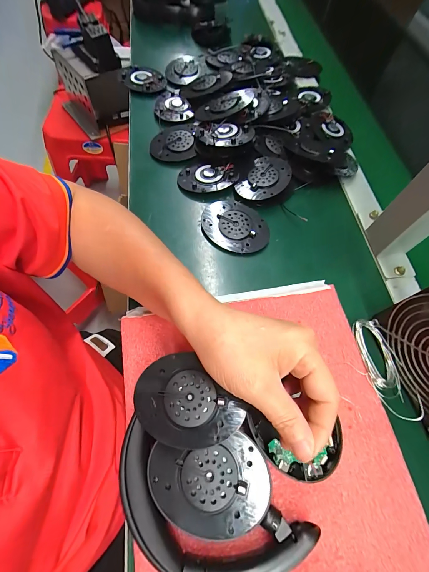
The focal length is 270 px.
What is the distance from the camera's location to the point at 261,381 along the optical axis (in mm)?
161

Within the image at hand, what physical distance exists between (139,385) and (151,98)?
434mm

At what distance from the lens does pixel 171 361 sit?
22.2 cm

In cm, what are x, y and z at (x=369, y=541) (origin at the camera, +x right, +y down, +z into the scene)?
(12.1, 19.8, 20.6)

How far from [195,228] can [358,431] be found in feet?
0.882

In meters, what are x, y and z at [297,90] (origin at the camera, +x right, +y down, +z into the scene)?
(0.142, -0.335, 0.455)

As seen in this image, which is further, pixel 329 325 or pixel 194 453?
pixel 329 325

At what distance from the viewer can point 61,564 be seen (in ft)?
0.879

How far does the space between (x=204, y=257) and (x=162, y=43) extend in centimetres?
49.0

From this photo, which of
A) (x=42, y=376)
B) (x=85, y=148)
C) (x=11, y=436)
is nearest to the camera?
(x=11, y=436)

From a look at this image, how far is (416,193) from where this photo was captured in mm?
265

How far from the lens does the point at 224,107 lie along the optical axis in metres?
0.369

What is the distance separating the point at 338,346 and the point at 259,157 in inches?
10.50

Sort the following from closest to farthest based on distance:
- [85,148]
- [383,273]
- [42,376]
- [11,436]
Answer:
[11,436], [42,376], [383,273], [85,148]

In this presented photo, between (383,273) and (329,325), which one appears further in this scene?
(383,273)

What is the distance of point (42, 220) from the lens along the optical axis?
226mm

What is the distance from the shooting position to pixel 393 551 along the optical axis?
0.204 m

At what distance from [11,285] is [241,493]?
24.3cm

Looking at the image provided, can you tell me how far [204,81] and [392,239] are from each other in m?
0.359

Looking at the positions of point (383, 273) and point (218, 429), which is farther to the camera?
point (383, 273)

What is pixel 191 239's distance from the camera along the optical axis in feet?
1.052

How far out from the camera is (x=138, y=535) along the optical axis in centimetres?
18.0

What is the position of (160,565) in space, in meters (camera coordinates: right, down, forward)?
(-0.035, 0.183, 0.174)
